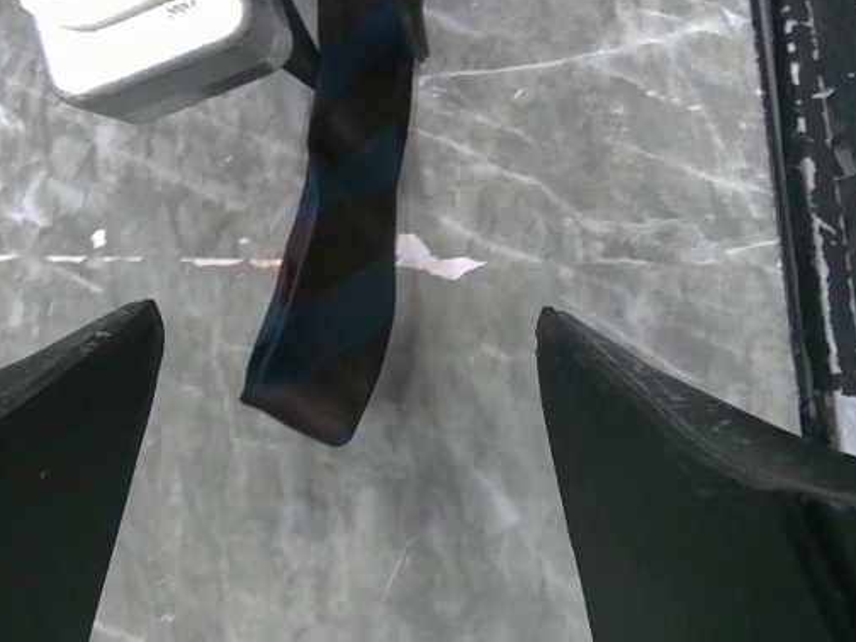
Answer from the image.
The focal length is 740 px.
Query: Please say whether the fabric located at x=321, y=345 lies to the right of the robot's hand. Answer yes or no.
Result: No.
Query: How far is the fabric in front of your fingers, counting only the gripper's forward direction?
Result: Approx. 1.3 in.
